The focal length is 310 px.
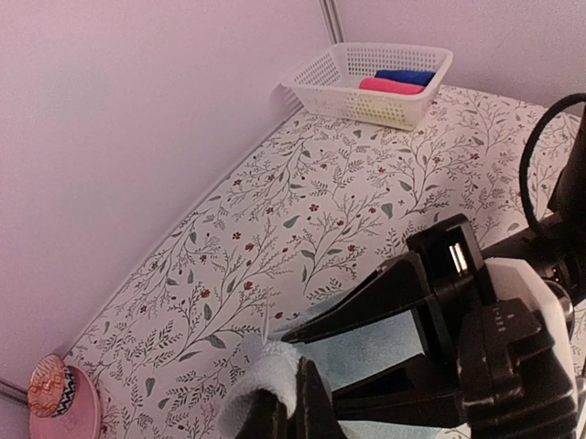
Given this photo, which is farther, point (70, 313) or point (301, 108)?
point (301, 108)

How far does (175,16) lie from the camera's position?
46.6 centimetres

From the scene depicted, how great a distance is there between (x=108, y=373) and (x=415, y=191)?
597 millimetres

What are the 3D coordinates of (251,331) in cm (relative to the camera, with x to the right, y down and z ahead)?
(-5.4, 16.1, 40.9)

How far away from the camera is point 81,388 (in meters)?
0.39

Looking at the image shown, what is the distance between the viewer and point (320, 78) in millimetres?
763

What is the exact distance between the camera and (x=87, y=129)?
425mm

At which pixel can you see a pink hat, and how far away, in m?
(59, 402), 0.329 m

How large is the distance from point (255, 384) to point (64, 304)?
22.75 inches

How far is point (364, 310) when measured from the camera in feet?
0.43

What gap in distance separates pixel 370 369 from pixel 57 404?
46.6 centimetres

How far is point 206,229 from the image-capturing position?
57.4 cm

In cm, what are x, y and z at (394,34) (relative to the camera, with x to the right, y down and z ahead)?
(28.1, -49.0, 71.8)

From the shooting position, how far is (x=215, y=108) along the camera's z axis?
611 millimetres

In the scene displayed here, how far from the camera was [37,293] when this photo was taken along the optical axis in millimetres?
416

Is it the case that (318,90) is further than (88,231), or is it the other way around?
(318,90)

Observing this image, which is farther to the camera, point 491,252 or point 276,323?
point 276,323

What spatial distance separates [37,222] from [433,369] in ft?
1.83
